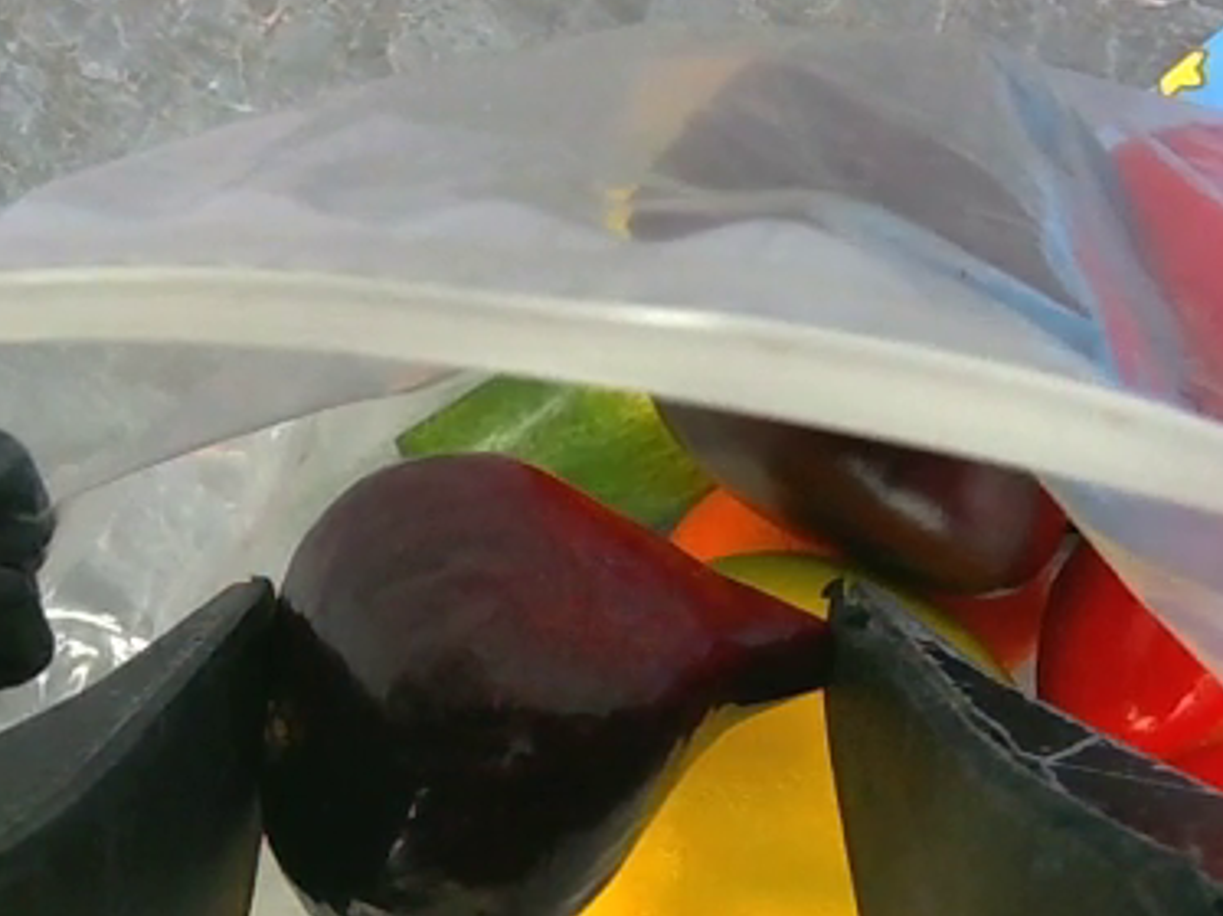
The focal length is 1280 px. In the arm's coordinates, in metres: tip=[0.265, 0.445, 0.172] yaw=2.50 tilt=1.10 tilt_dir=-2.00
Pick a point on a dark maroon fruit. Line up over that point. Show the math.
Dark maroon fruit: pixel (508, 662)
Where the gripper would land: (553, 599)
Error right in the image ≈ 0.010 m, after correcting for the viewing angle (in raw pixels, the point is left of the landing spot)
Error up in the image ≈ -0.008 m
Image right, in the arm's axes = (cos(yaw), sin(yaw)) = (cos(2.50), sin(2.50)) = (-0.801, 0.598)
Image up, in the arm's axes = (-sin(yaw), cos(yaw)) = (-0.598, -0.801)
Move = error right × image right + error up × image up = 0.010 × (-0.801, 0.598) + (-0.008) × (-0.598, -0.801) = (-0.003, 0.012) m
Goal = tip + move = (0.265, 0.445) + (-0.003, 0.012) = (0.262, 0.457) m
Distance to move = √((-0.003)² + 0.012²) = 0.012 m
Already lined up (within 0.02 m)? 0.012 < 0.02, so yes
